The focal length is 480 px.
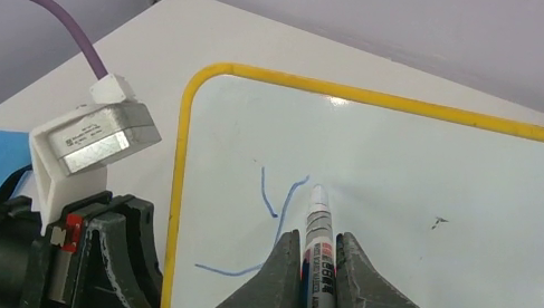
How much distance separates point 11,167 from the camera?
21.35 inches

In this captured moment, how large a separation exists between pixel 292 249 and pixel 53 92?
605mm

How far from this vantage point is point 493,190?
18.8cm

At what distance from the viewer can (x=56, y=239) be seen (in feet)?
0.81

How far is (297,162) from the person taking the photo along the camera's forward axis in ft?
0.76

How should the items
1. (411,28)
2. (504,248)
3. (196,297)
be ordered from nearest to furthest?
(504,248)
(196,297)
(411,28)

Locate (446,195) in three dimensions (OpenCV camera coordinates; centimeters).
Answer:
(7.4, 1.8, 19.8)

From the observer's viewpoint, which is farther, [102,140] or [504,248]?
[102,140]

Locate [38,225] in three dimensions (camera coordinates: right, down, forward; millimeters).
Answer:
(-127, 40, 276)

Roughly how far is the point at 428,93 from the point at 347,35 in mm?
150

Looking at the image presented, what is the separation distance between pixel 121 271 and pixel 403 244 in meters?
0.15

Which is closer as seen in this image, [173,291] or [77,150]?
[77,150]

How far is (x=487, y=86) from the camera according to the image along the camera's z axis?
1.886 ft

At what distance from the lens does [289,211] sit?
23.7 centimetres

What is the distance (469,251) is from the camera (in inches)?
7.70

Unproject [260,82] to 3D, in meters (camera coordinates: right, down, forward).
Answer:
(-0.004, -0.034, 0.234)

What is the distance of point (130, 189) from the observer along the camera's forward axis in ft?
1.71

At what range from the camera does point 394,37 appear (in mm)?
616

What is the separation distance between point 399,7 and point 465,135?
43.6 cm

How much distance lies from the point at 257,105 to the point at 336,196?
0.191 ft

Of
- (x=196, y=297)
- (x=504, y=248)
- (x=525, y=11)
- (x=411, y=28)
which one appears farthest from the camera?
(x=411, y=28)

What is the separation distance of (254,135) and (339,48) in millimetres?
444

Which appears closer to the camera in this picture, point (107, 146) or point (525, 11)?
point (107, 146)
